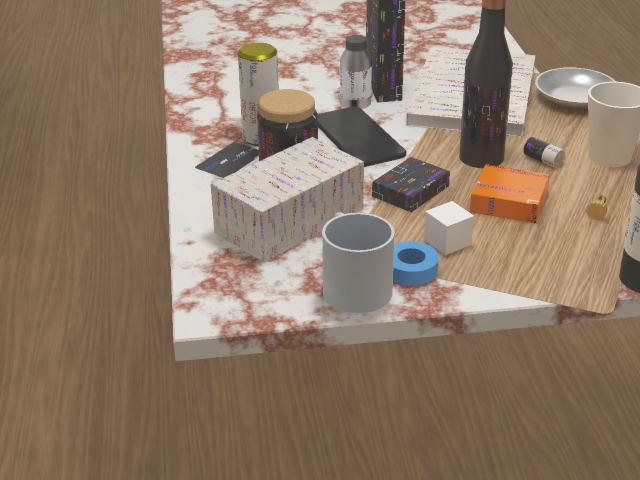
The box located at (509, 193) measures 0.09 m across.
